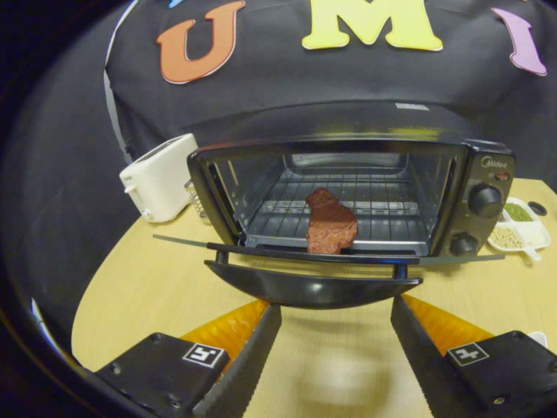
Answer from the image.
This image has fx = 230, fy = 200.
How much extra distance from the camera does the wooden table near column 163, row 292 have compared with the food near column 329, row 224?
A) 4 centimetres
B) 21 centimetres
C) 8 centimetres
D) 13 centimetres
A
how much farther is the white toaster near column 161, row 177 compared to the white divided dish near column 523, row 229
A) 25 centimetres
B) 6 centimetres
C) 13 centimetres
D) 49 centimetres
A
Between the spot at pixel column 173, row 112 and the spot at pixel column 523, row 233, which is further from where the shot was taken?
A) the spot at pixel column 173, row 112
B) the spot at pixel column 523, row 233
A
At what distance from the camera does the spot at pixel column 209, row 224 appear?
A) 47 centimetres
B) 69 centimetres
A
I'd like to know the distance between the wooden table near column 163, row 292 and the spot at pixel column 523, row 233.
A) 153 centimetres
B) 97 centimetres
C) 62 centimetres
C
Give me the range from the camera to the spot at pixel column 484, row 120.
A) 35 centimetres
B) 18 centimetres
A
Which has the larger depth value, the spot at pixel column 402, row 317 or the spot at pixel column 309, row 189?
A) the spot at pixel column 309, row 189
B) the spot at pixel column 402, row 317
A
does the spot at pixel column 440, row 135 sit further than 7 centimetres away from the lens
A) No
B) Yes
B
